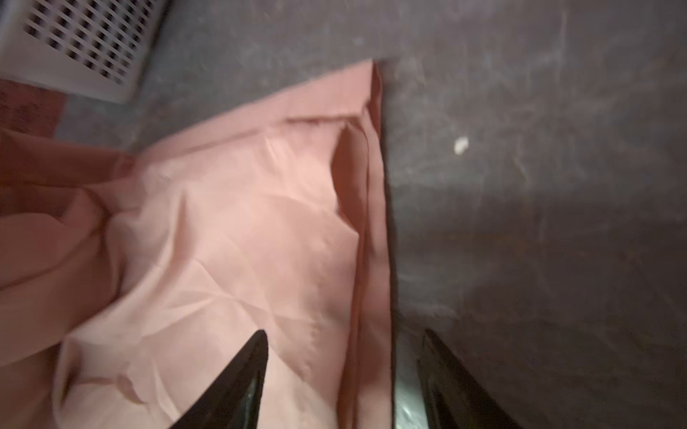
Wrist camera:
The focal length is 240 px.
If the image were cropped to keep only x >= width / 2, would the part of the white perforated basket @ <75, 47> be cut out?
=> Yes.
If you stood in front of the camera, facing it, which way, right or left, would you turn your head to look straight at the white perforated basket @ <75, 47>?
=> Right.
